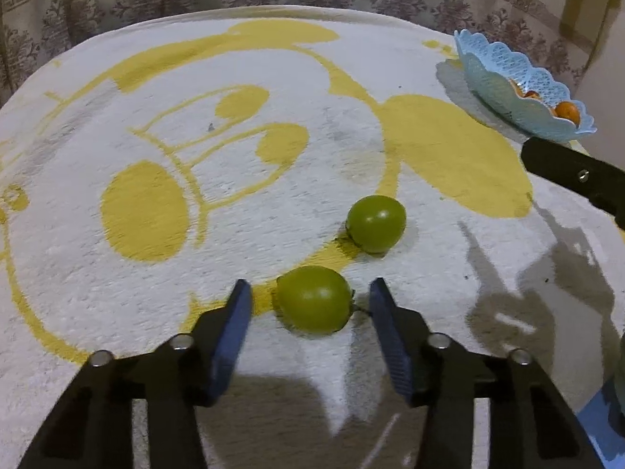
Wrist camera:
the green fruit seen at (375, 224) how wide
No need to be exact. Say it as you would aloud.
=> twenty-nine millimetres
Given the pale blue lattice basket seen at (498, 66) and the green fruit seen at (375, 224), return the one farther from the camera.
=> the pale blue lattice basket
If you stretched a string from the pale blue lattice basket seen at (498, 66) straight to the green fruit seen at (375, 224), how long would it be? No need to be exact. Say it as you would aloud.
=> three hundred eighty-five millimetres
